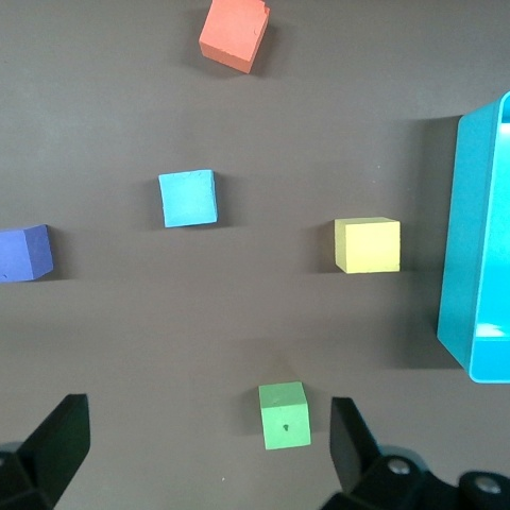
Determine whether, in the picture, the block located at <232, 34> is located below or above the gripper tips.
Above

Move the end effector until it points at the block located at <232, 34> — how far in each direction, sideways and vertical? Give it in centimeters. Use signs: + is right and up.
(+0.5, +26.7)

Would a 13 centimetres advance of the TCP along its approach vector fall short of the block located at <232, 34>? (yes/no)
Yes

